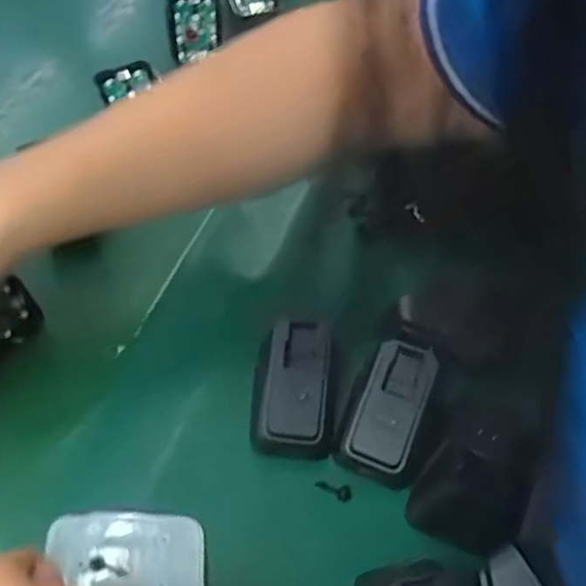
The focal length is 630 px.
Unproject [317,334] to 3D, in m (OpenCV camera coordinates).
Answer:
(0.012, 0.021, 0.325)

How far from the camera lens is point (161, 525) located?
29.3 cm

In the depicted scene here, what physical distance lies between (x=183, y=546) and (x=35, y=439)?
0.132 metres

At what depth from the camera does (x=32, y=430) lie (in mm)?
368

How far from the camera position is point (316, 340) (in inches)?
12.78

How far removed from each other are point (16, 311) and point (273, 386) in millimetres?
156

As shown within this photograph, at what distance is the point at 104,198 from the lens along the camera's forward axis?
10.62 inches

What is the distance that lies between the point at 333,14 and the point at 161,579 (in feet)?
0.876

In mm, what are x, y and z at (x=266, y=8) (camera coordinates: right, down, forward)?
(-23, -238, 522)

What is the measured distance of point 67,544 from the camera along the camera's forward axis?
28.0 centimetres

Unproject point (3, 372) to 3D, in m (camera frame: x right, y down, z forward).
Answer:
(-0.166, 0.045, 0.356)

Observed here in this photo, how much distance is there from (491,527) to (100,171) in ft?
0.783

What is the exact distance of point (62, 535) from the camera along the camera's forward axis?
0.282 meters

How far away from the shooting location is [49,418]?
373mm

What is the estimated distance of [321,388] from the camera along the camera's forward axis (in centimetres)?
31.5

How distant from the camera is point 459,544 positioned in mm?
300
